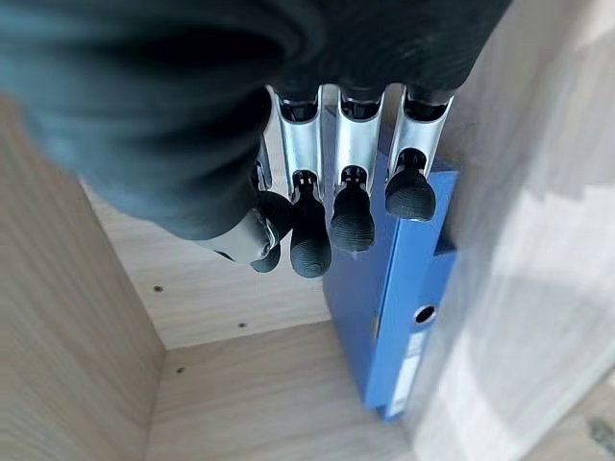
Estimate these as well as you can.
* **the spot at x=385, y=401 distance to camera:** 400 mm
* **depth to the spot at x=553, y=310:** 200 mm
* **farther target (the spot at x=516, y=170, the spot at x=222, y=247):** The spot at x=516, y=170
* **the spot at x=443, y=315 observed depth:** 306 mm
